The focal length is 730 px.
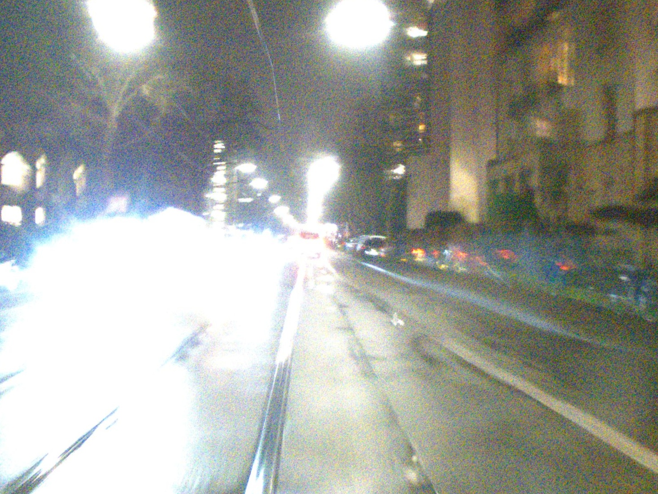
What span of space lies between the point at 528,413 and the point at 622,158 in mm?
24710

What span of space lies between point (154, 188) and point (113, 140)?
709 inches

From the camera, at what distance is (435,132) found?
249 ft

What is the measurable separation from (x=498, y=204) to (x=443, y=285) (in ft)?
28.8

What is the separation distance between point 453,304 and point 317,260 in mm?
41834

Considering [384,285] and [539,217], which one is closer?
[384,285]

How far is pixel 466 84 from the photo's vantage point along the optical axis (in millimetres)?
61415

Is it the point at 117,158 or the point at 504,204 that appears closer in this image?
the point at 504,204

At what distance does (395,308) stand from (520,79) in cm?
2938

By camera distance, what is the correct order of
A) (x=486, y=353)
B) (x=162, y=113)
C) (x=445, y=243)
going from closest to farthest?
(x=486, y=353) < (x=162, y=113) < (x=445, y=243)

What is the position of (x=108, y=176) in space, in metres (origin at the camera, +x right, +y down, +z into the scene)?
(-10.01, -3.03, 32.65)

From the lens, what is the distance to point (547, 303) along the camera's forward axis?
15254 millimetres

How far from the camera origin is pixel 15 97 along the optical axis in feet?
84.3

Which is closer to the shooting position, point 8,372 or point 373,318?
point 8,372

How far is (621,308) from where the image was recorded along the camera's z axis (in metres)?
14.3

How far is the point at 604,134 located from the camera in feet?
100

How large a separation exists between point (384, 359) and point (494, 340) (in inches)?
99.2

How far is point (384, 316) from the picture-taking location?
14.0 metres

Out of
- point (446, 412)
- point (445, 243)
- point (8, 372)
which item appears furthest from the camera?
point (445, 243)

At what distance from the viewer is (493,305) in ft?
52.5

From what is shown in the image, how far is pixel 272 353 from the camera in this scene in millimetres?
9542

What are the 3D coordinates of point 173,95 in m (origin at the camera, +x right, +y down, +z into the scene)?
(-6.75, -6.26, 31.18)

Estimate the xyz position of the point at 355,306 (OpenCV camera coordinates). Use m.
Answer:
(0.57, 1.23, 15.86)
